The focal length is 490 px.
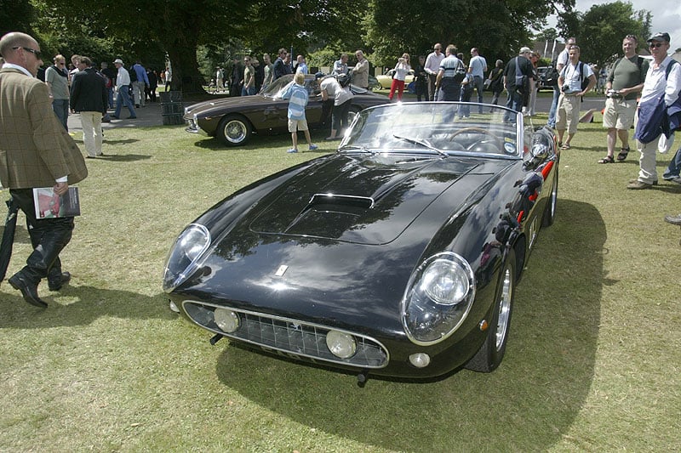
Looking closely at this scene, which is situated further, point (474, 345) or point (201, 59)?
point (201, 59)

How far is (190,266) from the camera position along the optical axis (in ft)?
9.21

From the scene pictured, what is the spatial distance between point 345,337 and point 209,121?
8802 mm

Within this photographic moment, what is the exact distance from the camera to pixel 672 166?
6773mm

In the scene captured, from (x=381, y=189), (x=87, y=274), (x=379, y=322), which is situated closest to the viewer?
(x=379, y=322)

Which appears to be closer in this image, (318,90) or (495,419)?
(495,419)

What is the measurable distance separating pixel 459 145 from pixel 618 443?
2475mm

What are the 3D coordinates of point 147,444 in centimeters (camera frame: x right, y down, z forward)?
(-93, 106, 238)

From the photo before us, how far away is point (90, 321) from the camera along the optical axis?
11.7 ft

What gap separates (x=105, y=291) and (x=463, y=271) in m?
3.02

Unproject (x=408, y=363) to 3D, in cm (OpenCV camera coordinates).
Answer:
(31, 64, 230)

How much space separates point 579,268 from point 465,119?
1.61m

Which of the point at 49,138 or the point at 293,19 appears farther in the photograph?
the point at 293,19

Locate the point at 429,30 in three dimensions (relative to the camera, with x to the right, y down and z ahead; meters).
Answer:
(6.14, -13.58, 34.12)

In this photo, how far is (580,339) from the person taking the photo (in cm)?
316

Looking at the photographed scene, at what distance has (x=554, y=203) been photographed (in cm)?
536

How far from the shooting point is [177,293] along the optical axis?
2.68m

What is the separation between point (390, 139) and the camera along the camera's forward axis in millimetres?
4297

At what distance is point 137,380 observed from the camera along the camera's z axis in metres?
2.88

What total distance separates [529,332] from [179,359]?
2.27 metres

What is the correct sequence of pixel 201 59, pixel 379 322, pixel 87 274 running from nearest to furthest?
pixel 379 322 → pixel 87 274 → pixel 201 59

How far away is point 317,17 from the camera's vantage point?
28328 millimetres

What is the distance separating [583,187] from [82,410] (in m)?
6.42
